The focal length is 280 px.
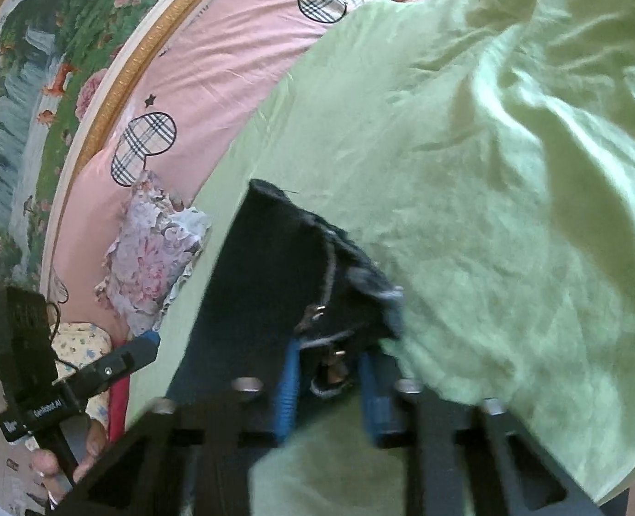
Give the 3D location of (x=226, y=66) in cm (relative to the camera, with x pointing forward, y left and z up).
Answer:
(53.0, 21.7, 44.9)

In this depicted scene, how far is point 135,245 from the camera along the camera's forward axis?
57.5cm

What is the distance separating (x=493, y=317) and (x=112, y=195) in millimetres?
789

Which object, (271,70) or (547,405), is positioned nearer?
(547,405)

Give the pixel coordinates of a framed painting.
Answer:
(30,93)

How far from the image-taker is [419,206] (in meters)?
0.130

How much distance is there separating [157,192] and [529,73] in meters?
0.715

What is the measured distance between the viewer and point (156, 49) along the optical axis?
561mm

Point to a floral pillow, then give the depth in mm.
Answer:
[149,254], 573 mm

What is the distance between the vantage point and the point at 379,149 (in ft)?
0.614

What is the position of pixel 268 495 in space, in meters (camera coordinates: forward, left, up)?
(0.119, 0.030, -0.137)

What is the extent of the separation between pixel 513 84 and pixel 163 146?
69.2cm

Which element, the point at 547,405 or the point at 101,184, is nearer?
the point at 547,405

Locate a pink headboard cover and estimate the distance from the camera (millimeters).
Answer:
(218, 66), 528 millimeters

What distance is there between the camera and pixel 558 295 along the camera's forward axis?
66mm

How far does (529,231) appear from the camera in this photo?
8.2cm

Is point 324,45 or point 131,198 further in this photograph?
point 131,198

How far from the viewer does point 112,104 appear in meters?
0.608

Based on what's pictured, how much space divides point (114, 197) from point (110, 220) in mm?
64

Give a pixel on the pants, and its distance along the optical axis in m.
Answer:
(264, 286), 0.147 m

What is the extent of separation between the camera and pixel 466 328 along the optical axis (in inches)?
3.49
